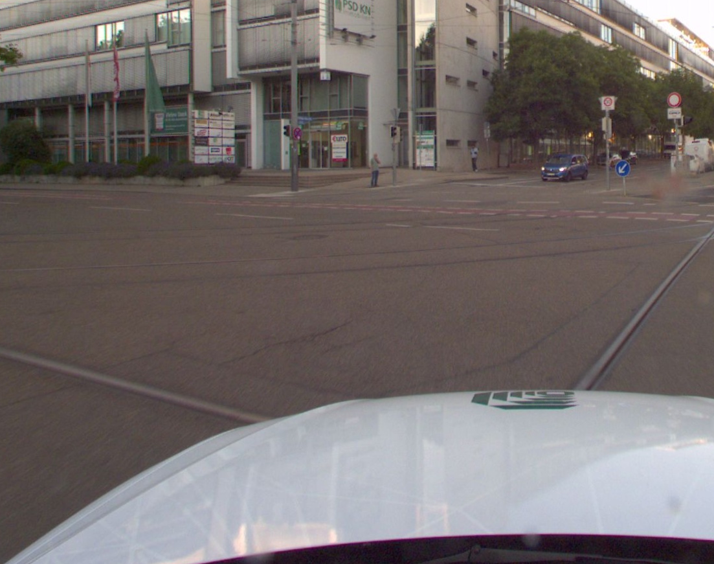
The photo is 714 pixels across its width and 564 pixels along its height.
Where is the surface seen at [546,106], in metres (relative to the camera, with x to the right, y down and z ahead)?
(12.65, -11.43, 39.89)

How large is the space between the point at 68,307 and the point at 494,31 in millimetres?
46585

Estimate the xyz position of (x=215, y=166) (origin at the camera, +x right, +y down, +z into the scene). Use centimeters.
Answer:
(-761, -661, 3811)

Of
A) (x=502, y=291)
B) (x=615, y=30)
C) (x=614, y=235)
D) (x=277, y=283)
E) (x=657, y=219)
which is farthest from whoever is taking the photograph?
(x=615, y=30)

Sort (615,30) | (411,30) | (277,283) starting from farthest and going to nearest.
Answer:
(615,30)
(411,30)
(277,283)

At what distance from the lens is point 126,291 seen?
8797 mm

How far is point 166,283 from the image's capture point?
9.19 m

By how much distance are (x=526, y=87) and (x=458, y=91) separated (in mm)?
4764

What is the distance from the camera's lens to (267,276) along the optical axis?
925cm

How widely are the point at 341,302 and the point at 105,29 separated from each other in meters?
56.8

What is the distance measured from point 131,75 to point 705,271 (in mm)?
53877

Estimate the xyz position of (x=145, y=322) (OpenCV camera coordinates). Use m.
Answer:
(-1.96, 0.33, 7.06)

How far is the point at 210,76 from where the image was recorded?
50647mm

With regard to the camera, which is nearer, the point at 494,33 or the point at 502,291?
the point at 502,291

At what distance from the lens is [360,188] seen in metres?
34.3

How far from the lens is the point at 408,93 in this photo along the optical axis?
4577 cm

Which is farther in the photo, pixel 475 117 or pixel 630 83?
pixel 630 83

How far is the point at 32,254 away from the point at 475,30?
37.7 m

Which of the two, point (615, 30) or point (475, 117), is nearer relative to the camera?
point (475, 117)

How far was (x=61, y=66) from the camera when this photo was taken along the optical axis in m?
60.8

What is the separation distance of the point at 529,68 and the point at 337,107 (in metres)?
13.4

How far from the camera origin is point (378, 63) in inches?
1687

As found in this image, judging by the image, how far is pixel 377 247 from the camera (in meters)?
11.6
